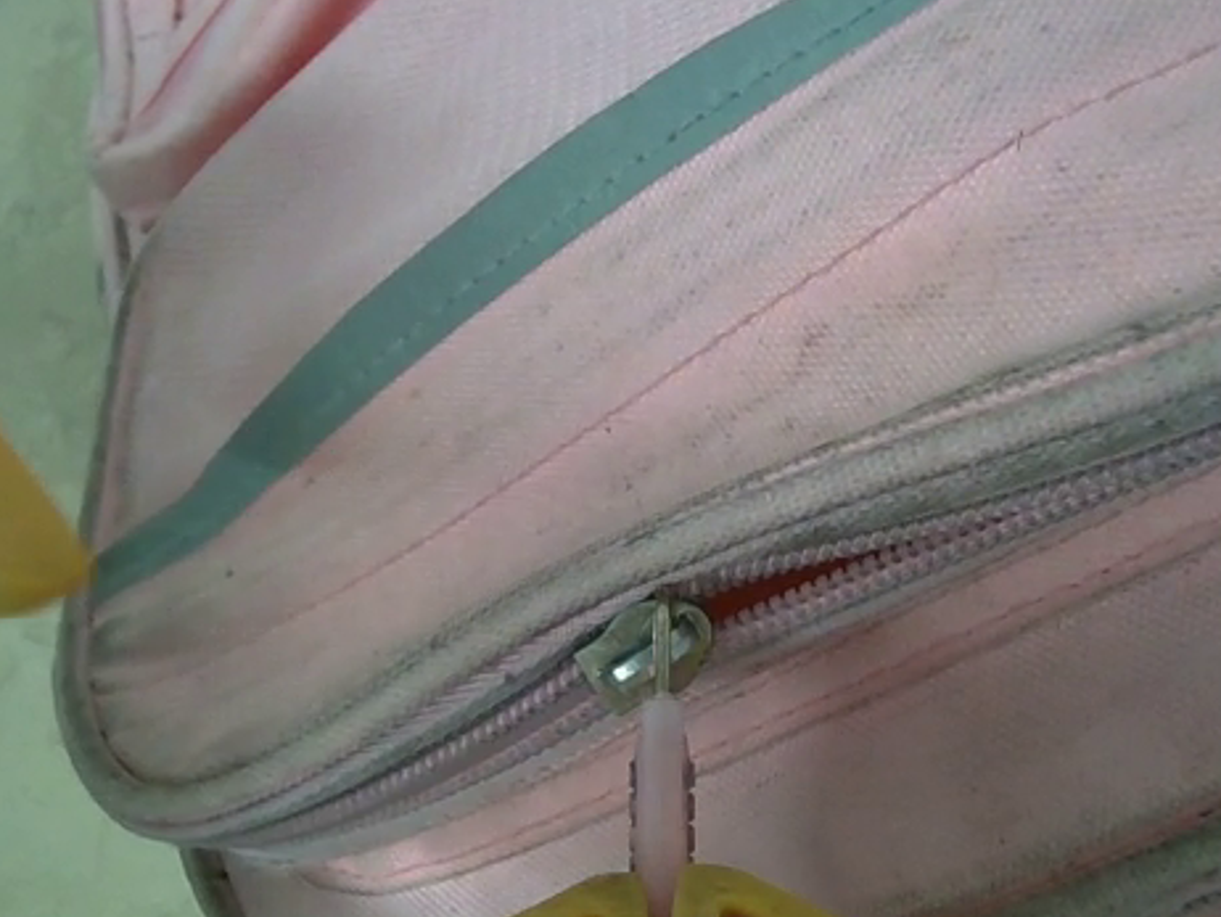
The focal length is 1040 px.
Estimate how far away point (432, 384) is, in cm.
13.2
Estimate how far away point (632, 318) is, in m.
0.121
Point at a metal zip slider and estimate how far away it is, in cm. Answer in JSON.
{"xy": [619, 661], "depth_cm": 10.4}
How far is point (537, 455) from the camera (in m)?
0.125
